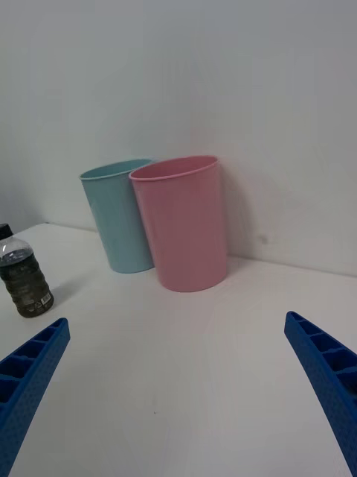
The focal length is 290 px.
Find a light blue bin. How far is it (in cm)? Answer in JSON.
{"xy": [115, 217], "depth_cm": 58.6}
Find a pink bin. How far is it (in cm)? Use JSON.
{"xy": [182, 224], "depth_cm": 48.6}
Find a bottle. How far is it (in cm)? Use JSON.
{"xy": [25, 280], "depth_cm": 52.8}
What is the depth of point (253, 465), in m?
0.27
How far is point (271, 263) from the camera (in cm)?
59.0
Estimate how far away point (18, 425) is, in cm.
9.7
